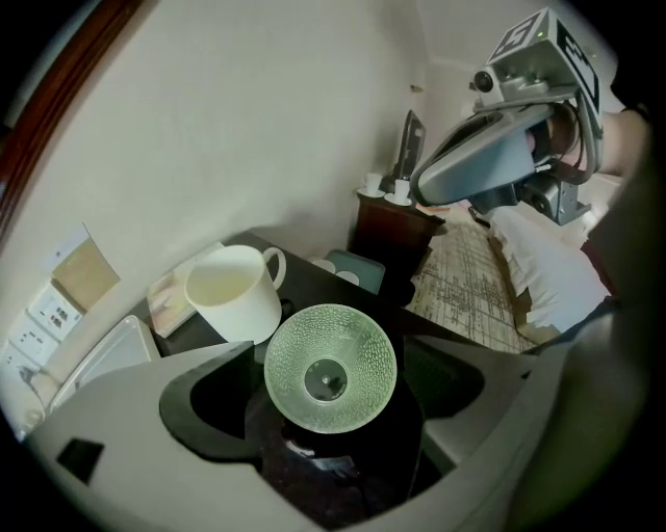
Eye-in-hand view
- Please report the distance between the lens and the surface at <253, 320>. (in mm) Digits only.
= 141
- Can you tell if the surface at <391, 169> is more than 600 mm away from the camera? Reply YES or NO.
= YES
- How far is the surface at <391, 169> from the surface at <352, 264>? (in mm) Digits only.
= 1238
- From where the camera stands, is the surface at <215, 363> or the surface at <418, 235> closer?
= surface at <215, 363>
- Which one is farther, camera-wise: the surface at <258, 264> or the surface at <352, 264>?
= surface at <352, 264>
- In three-dimensional space, how far apart are the surface at <317, 393> and the surface at <253, 320>? (in mm) Digits only.
= 98
- what is distance of the surface at <317, 393> to the camera
(in mm) Digits only.
= 130
